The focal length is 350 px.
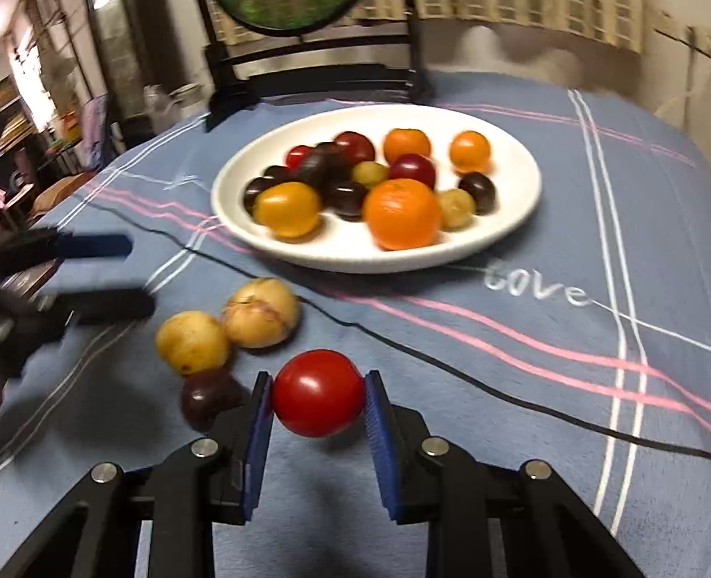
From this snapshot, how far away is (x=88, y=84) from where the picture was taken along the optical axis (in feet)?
4.45

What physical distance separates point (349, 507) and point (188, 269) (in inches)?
7.81

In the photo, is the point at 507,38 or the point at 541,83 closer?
the point at 541,83

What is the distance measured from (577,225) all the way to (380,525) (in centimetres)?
22.2

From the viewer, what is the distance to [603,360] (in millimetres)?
138

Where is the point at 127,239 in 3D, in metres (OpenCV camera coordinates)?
(-0.151, -0.034, 0.194)

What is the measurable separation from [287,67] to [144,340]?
128.8cm

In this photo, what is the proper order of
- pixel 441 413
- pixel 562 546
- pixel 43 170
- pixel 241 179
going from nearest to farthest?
pixel 562 546, pixel 441 413, pixel 241 179, pixel 43 170

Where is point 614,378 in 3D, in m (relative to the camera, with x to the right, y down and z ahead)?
(0.127, 0.042, 0.130)

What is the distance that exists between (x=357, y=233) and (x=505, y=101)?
0.33 metres

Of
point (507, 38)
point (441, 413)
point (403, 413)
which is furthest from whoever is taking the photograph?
point (507, 38)

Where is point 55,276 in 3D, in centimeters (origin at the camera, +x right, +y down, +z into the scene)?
(-32.6, -1.6, 27.5)

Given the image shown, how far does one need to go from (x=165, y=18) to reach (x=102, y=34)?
1.428 feet

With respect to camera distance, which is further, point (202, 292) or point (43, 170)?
point (43, 170)

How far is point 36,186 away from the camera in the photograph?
238.2 cm

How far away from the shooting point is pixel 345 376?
0.11m

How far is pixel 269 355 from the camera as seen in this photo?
0.582 ft

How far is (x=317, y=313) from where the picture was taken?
0.19 meters

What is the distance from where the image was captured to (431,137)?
12.21 inches

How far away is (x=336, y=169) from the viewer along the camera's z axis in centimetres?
23.5

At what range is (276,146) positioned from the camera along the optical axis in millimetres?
318

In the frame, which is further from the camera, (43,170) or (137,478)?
(43,170)

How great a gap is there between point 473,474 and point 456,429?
0.240ft
